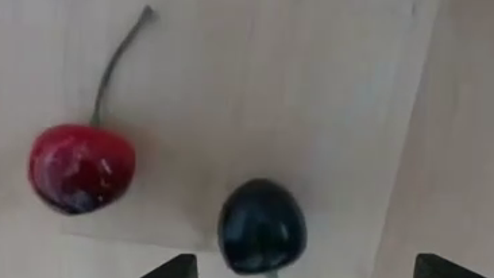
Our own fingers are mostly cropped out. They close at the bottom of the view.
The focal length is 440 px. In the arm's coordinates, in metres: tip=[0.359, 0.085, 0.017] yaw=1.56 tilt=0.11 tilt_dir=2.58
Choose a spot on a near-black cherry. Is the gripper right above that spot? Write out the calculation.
Near-black cherry: at (261, 226)
Going straight down, the gripper lands at: (306, 263)
Offset right in the picture ≈ -0.012 m
Offset up in the picture ≈ 0.012 m
Picture right, in the arm's axes = (cos(yaw), sin(yaw)) = (cos(1.56), sin(1.56)) = (0.011, 1.000)
Picture up, in the arm's axes = (-sin(yaw), cos(yaw)) = (-1.000, 0.011)
Move = offset right × picture right + offset up × picture up = -0.012 × (0.011, 1.000) + 0.012 × (-1.000, 0.011) = (-0.012, -0.012) m
Target = tip + move = (0.359, 0.085) + (-0.012, -0.012) = (0.347, 0.073) m
Length of the move = √((-0.012)² + (-0.012)²) = 0.017 m
Lined up (within 0.02 m)? 0.017 < 0.02, so yes
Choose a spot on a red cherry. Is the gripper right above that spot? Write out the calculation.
Red cherry: at (81, 168)
Going straight down, the gripper lands at: (306, 263)
Offset right in the picture ≈ -0.055 m
Offset up in the picture ≈ 0.027 m
Picture right, in the arm's axes = (cos(yaw), sin(yaw)) = (cos(1.56), sin(1.56)) = (0.011, 1.000)
Picture up, in the arm's axes = (-sin(yaw), cos(yaw)) = (-1.000, 0.011)
Move = offset right × picture right + offset up × picture up = -0.055 × (0.011, 1.000) + 0.027 × (-1.000, 0.011) = (-0.028, -0.055) m
Target = tip + move = (0.359, 0.085) + (-0.028, -0.055) = (0.331, 0.030) m
Length of the move = √((-0.028)² + (-0.055)²) = 0.062 m
Lined up (within 0.02 m)? 0.062 ≥ 0.02, so no
